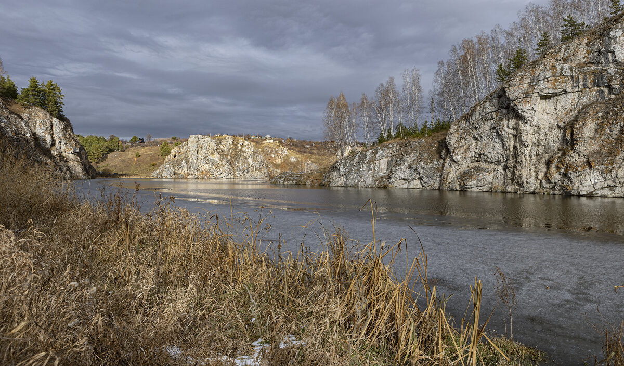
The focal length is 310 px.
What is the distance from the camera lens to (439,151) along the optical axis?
1495 inches

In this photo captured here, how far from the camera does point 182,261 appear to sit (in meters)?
4.24

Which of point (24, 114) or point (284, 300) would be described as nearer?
point (284, 300)

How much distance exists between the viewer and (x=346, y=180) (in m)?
44.9

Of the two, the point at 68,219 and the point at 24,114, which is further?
the point at 24,114

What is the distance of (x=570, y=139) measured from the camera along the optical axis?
25000mm

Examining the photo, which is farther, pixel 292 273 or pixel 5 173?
pixel 5 173

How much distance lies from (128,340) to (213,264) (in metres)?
1.85

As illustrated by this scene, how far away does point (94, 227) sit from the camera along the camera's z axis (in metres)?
5.71

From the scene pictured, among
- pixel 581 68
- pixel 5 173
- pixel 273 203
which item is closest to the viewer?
pixel 5 173

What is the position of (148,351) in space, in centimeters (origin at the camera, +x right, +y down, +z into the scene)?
(-119, 123, 225)

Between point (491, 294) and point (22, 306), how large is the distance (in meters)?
5.32

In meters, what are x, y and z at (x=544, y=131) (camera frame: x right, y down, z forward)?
(20.43, -4.50, 26.98)

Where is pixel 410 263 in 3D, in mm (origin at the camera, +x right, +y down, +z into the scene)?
(1990, 1622, 6207)

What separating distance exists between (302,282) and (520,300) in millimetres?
3102

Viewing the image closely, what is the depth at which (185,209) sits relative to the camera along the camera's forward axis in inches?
228

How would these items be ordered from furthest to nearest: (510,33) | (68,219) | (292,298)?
1. (510,33)
2. (68,219)
3. (292,298)

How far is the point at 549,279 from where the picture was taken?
5098mm

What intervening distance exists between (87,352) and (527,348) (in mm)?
3796

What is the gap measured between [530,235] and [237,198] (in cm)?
1661

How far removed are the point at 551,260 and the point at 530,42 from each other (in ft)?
147

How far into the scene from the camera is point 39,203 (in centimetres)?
659

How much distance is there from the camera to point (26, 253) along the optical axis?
256cm
